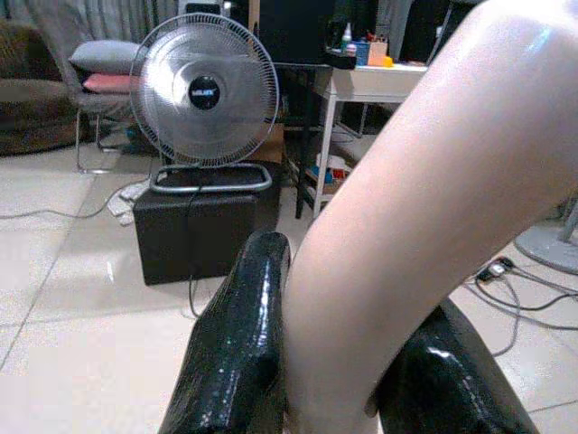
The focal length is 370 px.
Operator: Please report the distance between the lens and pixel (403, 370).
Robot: 0.061 m
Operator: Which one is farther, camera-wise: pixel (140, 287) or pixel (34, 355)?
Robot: Pixel (140, 287)
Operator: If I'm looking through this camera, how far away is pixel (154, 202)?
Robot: 1.046 m
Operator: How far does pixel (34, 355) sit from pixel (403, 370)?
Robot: 1.110 m
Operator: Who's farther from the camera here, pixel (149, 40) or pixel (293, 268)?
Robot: Pixel (149, 40)
